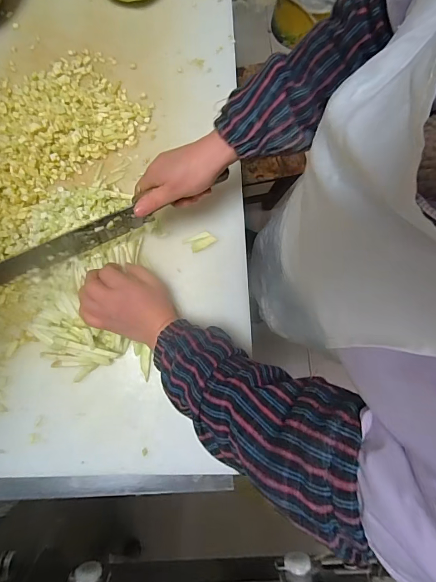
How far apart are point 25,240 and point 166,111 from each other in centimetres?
31.0

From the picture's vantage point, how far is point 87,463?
0.513 metres

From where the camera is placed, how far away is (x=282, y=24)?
140.5 centimetres

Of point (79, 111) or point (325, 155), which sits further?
point (79, 111)

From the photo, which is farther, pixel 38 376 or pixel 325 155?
pixel 38 376

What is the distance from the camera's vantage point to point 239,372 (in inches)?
14.67

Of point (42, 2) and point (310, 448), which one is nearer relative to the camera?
point (310, 448)

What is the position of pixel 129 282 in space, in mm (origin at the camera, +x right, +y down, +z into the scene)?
(-118, -16, 452)

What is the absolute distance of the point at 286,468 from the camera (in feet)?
0.982

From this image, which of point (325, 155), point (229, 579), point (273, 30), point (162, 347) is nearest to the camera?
point (325, 155)

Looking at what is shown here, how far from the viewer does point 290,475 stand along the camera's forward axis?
0.971ft

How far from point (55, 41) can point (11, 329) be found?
0.495 metres

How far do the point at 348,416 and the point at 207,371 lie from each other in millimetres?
145

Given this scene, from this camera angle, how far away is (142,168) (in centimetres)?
54.2

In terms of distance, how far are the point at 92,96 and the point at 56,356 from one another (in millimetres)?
410

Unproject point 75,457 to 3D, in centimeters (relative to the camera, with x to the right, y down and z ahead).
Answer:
(-20.1, 21.9, 51.2)

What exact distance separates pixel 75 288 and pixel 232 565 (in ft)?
1.663

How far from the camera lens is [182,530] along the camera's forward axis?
1398 mm

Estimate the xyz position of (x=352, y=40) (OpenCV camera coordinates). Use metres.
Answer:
(0.121, -0.231, 0.308)

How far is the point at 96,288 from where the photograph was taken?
0.443 metres

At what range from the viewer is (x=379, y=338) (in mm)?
219

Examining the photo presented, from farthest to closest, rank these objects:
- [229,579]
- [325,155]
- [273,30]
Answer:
[273,30] > [229,579] > [325,155]

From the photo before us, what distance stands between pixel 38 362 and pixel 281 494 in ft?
1.231
